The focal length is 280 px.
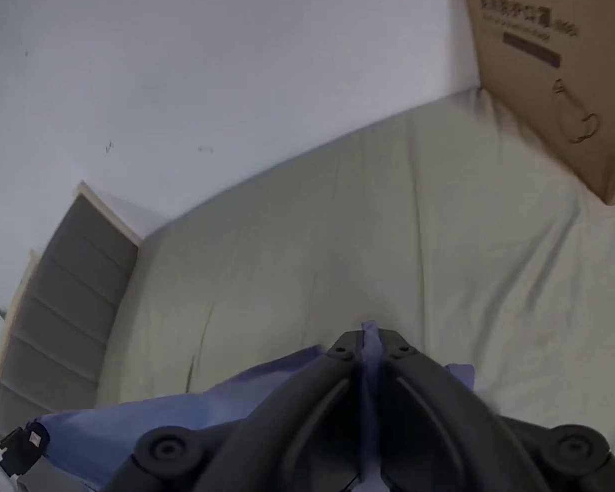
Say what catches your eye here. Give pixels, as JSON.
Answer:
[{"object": "blue fabric", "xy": [219, 405]}]

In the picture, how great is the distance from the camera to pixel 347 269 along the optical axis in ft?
1.794

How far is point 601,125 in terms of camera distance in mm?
262

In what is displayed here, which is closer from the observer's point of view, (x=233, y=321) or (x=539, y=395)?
(x=539, y=395)

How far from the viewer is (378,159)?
0.705 meters

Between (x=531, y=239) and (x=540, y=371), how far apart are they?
0.228m

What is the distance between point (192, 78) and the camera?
72.2 centimetres

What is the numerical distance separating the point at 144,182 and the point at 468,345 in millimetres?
1170

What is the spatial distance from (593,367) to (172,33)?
1164 millimetres

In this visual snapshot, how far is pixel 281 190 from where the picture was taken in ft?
2.755

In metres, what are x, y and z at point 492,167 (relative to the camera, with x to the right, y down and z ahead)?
(0.394, -0.166, 0.506)

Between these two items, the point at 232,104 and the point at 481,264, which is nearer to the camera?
the point at 481,264

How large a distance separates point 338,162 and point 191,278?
54.6 cm

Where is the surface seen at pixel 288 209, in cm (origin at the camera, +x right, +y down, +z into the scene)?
(-5.3, -9.8, 76.3)

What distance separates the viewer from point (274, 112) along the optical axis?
2.655ft

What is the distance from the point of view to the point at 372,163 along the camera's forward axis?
0.708 m

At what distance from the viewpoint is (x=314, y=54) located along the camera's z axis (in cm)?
66.9

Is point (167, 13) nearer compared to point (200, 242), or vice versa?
point (167, 13)
